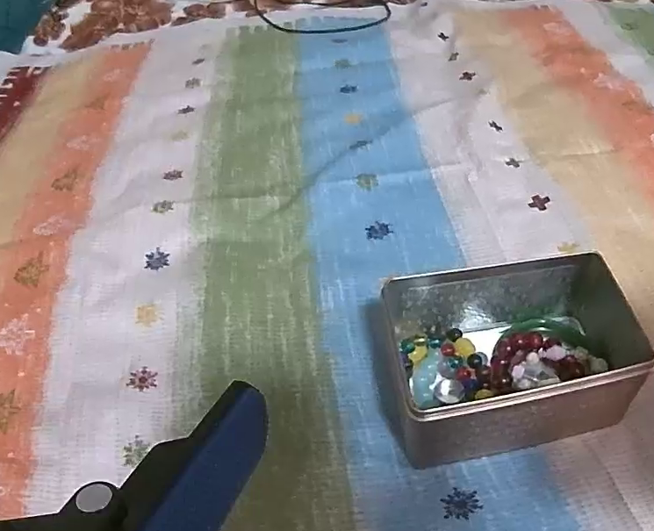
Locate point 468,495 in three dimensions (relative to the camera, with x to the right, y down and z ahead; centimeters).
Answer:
(7.3, 13.2, 28.1)

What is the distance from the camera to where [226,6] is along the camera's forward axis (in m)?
0.802

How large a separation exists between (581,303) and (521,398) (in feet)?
0.377

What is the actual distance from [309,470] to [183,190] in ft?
0.973

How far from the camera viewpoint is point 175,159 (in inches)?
21.08

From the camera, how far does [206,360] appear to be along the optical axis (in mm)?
365

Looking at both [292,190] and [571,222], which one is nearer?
[571,222]

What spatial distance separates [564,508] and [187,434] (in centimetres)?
23.0

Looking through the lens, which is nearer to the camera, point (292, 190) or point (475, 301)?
point (475, 301)

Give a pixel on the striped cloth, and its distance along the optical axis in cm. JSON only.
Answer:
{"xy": [264, 222], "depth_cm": 46.0}

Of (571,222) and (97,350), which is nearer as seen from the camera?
(97,350)

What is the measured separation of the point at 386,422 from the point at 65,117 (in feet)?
1.848

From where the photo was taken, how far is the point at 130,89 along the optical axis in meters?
0.650

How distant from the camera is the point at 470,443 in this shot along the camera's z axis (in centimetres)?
28.0

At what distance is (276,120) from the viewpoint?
0.565m

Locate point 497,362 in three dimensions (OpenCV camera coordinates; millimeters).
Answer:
(107, 64, 331)

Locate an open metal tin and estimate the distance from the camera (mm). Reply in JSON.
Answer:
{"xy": [611, 310], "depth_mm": 297}

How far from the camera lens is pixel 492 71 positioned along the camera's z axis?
60.1 cm

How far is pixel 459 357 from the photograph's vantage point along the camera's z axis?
1.114ft
